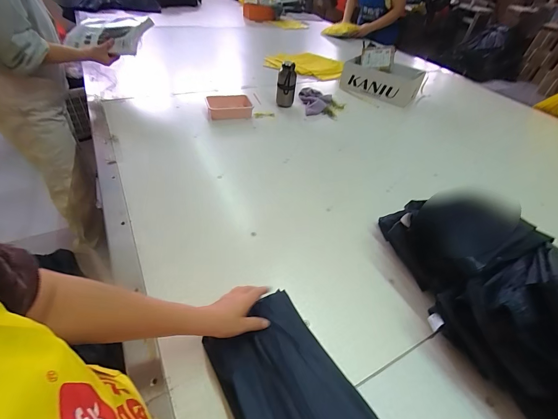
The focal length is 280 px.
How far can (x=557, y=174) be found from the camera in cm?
132.5

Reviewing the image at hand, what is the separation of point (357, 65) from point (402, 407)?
1415 millimetres

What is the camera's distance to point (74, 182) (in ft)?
3.98

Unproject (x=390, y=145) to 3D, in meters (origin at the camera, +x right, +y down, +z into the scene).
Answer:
(0.497, -0.283, 1.249)

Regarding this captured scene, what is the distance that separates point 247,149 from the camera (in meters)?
1.08

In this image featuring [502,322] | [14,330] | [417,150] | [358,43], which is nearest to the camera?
[14,330]

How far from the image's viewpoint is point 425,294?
0.60 metres

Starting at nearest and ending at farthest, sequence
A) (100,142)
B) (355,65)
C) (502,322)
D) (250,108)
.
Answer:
(502,322) → (100,142) → (250,108) → (355,65)

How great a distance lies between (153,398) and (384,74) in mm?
1522

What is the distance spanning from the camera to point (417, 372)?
482 mm

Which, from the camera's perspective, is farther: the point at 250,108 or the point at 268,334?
the point at 250,108

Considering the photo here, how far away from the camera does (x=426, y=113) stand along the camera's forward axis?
1361 millimetres

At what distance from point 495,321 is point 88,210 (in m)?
1.48

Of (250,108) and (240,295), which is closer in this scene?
(240,295)

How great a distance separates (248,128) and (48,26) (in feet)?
2.34

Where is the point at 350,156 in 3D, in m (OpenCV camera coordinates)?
(0.300, -0.222, 1.178)

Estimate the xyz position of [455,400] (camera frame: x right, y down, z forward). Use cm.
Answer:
(29.0, 31.3, 46.1)

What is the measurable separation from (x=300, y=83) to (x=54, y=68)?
3.421ft

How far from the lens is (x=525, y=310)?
40.0 centimetres

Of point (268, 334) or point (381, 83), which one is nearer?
point (268, 334)

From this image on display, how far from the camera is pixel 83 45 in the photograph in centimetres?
101.6

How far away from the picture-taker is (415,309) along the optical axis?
1.876 feet

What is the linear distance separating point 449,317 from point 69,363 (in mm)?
542
